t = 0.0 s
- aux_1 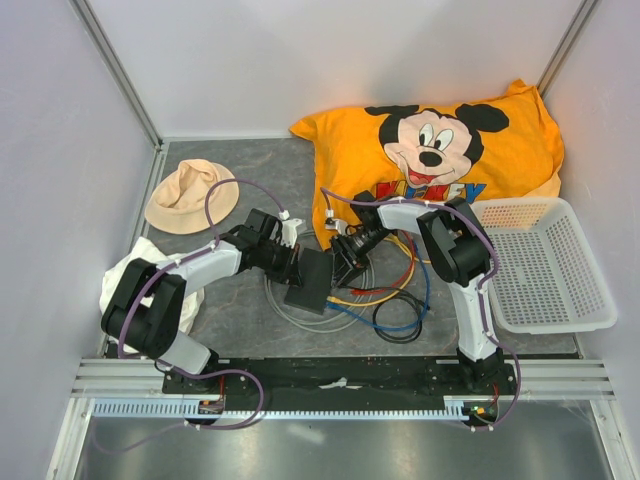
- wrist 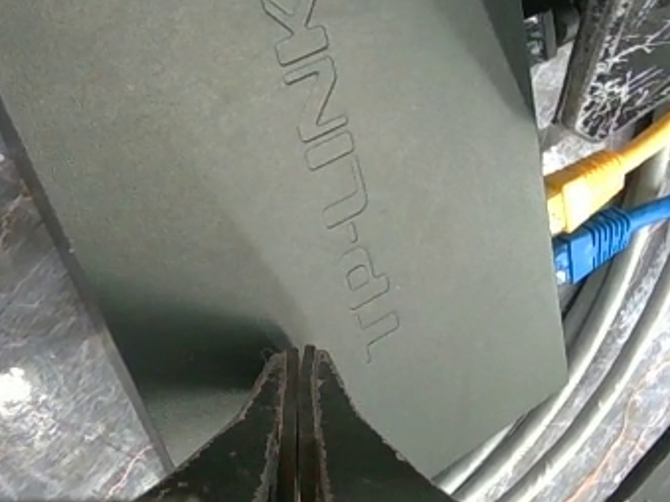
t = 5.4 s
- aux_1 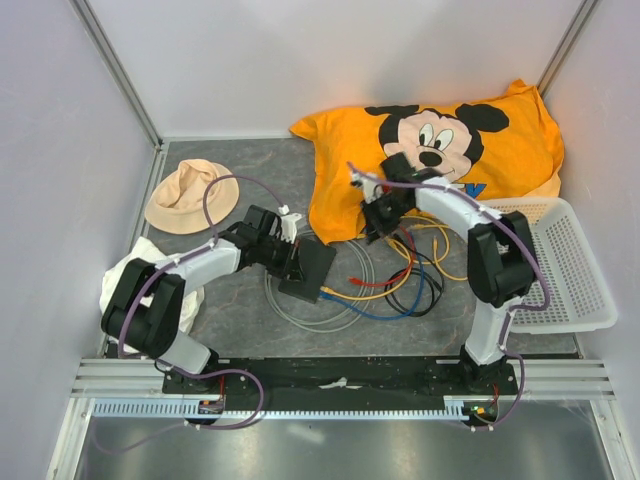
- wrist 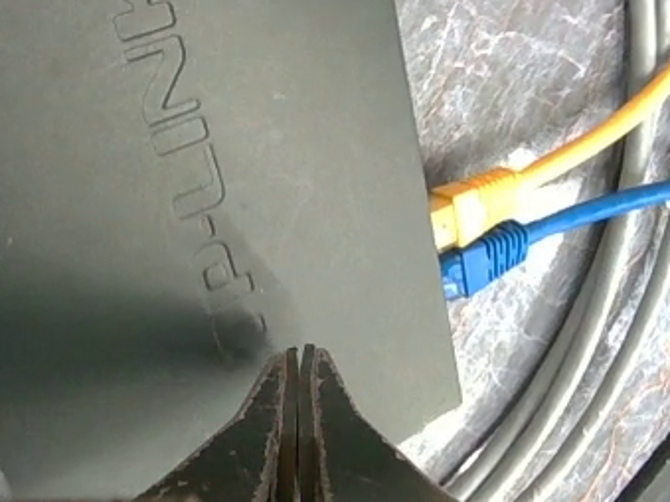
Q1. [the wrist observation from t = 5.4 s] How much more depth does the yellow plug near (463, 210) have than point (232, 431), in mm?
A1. 84

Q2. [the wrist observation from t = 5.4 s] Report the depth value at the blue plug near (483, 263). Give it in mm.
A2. 193

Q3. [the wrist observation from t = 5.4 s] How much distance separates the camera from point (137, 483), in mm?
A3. 144

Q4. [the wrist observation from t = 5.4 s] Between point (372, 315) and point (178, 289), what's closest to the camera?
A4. point (178, 289)

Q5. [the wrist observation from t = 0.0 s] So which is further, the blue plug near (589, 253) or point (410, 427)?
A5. blue plug near (589, 253)

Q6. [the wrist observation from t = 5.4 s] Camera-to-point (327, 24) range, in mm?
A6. 138

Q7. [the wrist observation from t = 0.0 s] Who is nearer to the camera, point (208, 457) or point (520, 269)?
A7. point (208, 457)

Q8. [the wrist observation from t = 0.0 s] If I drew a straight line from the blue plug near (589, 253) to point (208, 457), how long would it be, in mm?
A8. 138

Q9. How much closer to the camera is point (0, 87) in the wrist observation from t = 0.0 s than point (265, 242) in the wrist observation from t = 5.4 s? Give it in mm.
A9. 34

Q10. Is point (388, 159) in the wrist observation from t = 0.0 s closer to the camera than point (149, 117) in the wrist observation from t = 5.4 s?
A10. No

